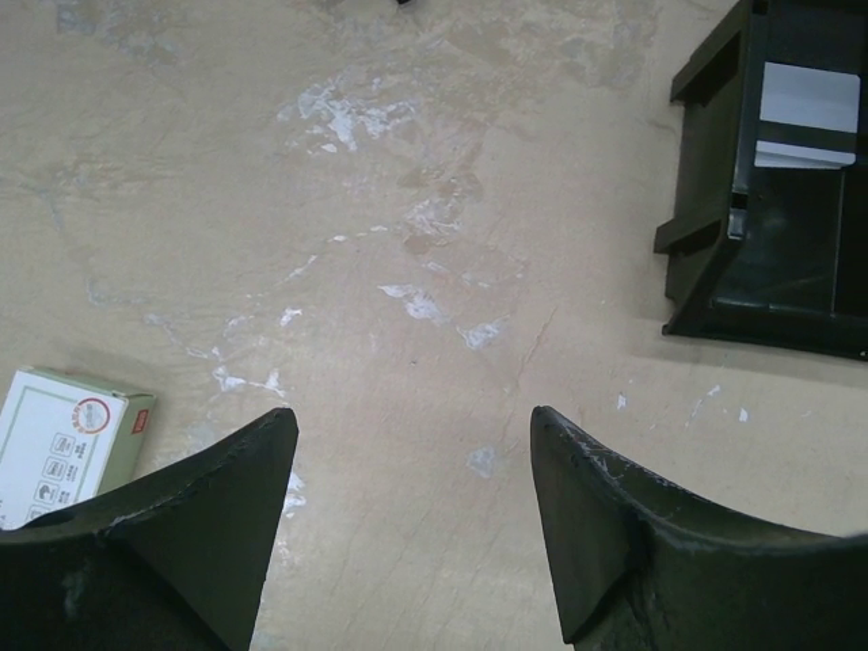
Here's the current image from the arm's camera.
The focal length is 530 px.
State the position of the silvery credit card relative to the fingertips of the gripper as x, y, z values in mm, with the camera axes being x right, y up, z backward.
(218, 149, -151)

